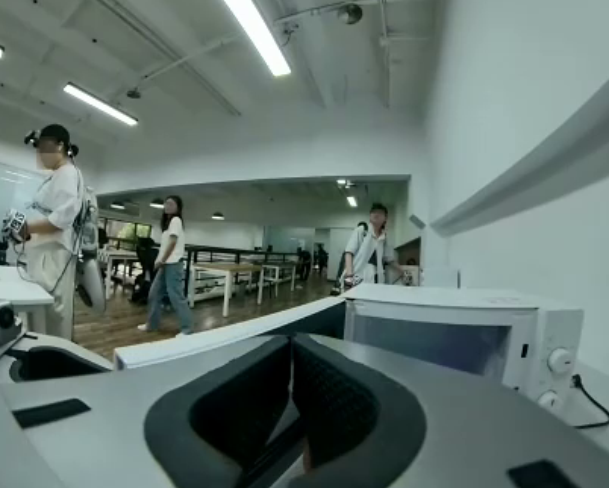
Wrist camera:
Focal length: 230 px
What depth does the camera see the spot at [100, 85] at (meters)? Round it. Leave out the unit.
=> 2.6
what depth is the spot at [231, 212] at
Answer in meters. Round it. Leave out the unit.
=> 5.0
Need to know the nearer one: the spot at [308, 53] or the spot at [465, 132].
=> spot at [465, 132]
